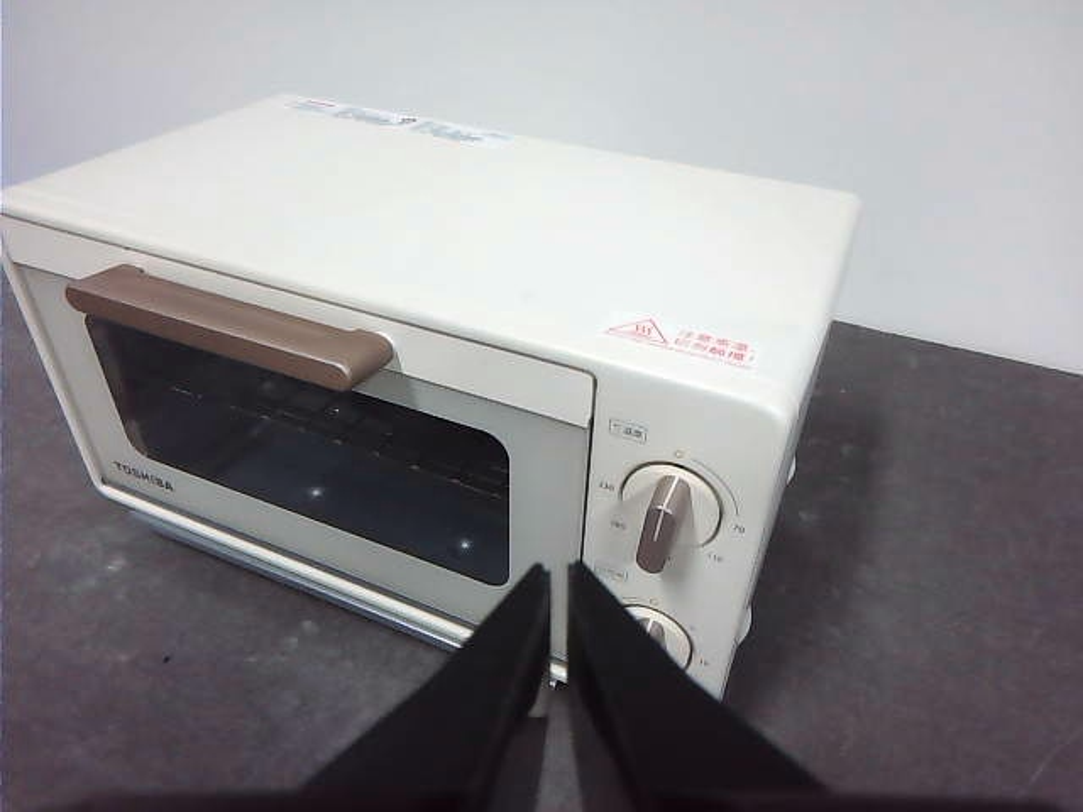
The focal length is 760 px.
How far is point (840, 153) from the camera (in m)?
0.620
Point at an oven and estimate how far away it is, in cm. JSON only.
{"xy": [442, 323], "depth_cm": 27.0}
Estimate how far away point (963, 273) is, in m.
0.635
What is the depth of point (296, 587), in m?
0.423
